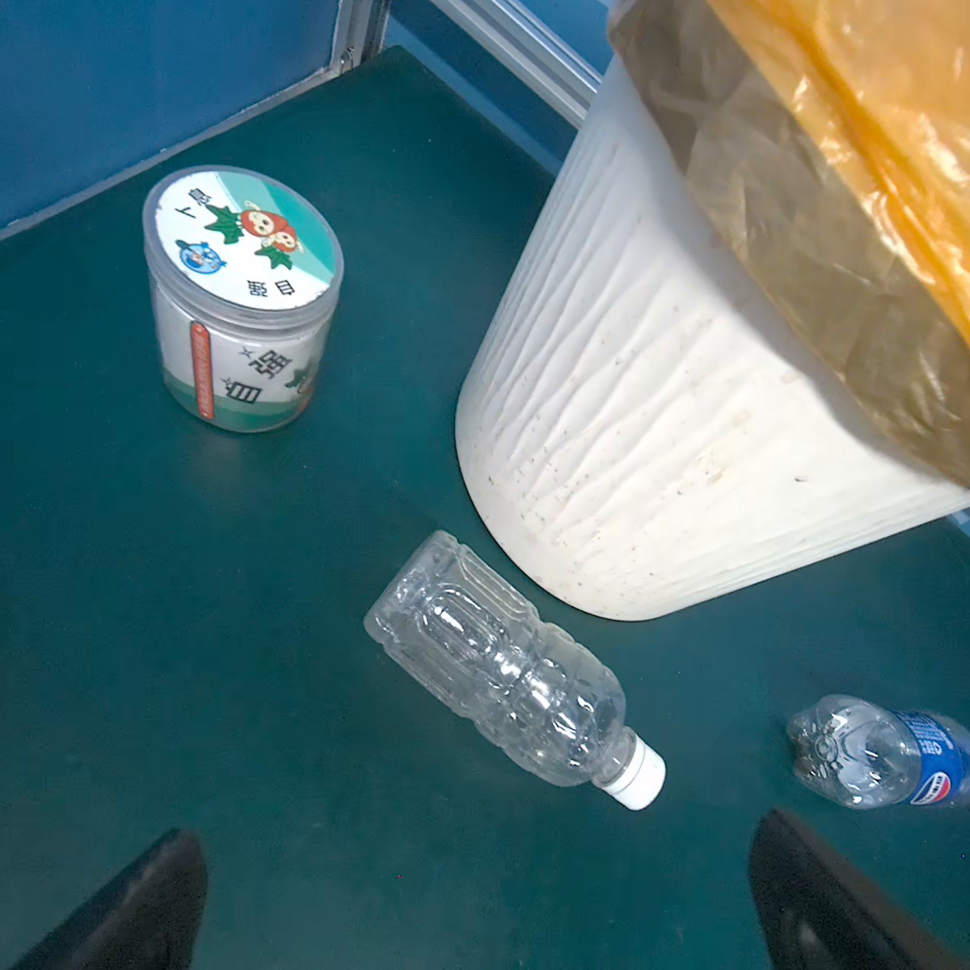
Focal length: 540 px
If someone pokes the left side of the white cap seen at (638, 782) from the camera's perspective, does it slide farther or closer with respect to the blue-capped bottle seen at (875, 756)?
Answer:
Closer.
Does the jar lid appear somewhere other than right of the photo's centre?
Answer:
Yes.
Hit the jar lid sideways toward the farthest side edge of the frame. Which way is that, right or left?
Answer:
Right.
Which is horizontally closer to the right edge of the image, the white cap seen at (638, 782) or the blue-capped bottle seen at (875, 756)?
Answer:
The blue-capped bottle.
